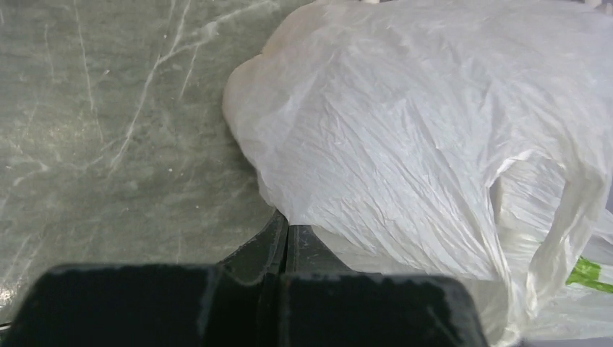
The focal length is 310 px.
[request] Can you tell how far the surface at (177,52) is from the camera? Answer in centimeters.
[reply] 29.7 cm
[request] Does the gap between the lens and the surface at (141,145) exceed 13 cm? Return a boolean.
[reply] true
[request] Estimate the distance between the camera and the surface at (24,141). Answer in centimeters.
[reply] 23.7 cm
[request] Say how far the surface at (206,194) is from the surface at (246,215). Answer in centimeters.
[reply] 5.0 cm
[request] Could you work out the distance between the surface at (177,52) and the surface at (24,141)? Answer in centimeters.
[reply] 14.4 cm
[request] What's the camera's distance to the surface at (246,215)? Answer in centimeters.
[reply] 34.0 cm
